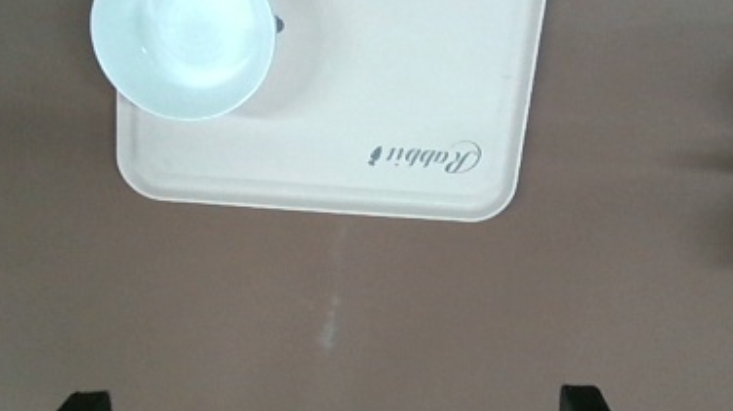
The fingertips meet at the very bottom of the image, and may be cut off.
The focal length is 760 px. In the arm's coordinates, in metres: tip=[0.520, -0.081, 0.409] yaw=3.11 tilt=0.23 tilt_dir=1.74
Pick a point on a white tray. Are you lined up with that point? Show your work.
White tray: pixel (388, 110)
Going straight down, the gripper lands at: (346, 31)
Gap right in the image ≈ 0.030 m
Gap up in the image ≈ -0.061 m
Image right, in the arm's axes = (cos(yaw), sin(yaw)) = (cos(3.11), sin(3.11)) = (-1.000, 0.032)
Image up, in the arm's axes = (-sin(yaw), cos(yaw)) = (-0.032, -1.000)
Move = gap right × image right + gap up × image up = 0.030 × (-1.000, 0.032) + (-0.061) × (-0.032, -1.000) = (-0.028, 0.062) m
New position = tip + move = (0.520, -0.081) + (-0.028, 0.062) = (0.492, -0.019) m
Distance to move = √((-0.028)² + 0.062²) = 0.068 m
Lined up (within 0.02 m)? 0.068 ≥ 0.02, so no
